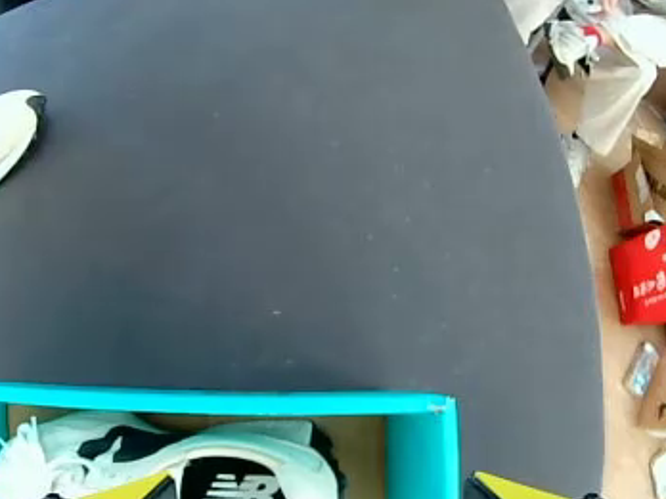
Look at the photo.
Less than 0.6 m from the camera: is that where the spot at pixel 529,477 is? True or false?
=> true
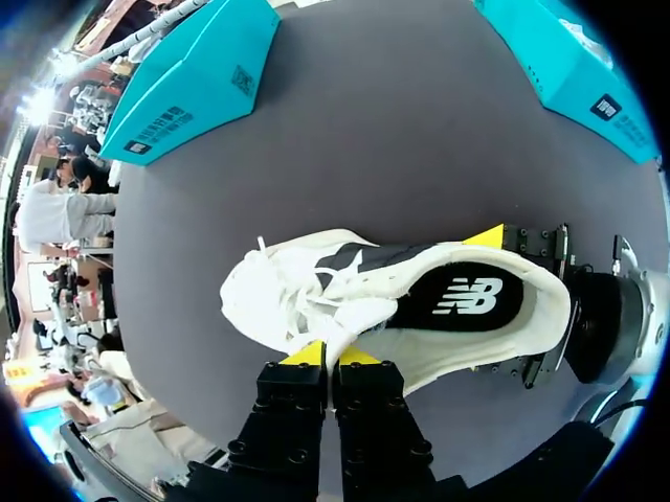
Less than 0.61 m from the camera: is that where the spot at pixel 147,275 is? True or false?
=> true
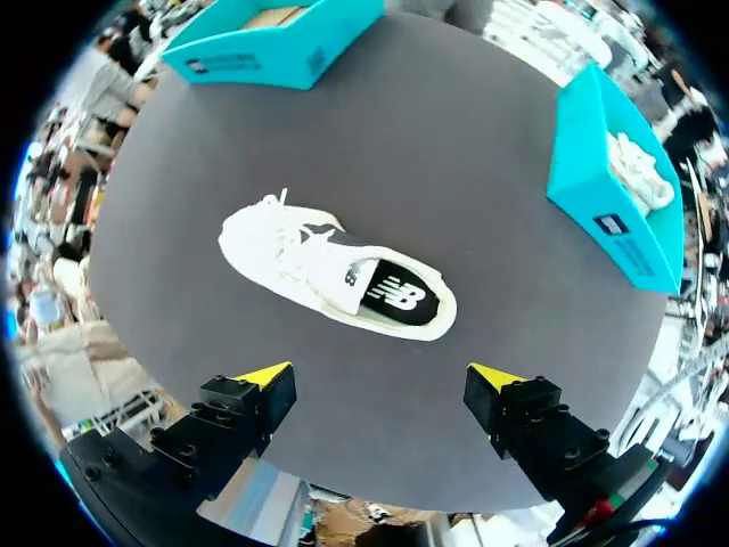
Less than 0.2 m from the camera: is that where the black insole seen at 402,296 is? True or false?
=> false
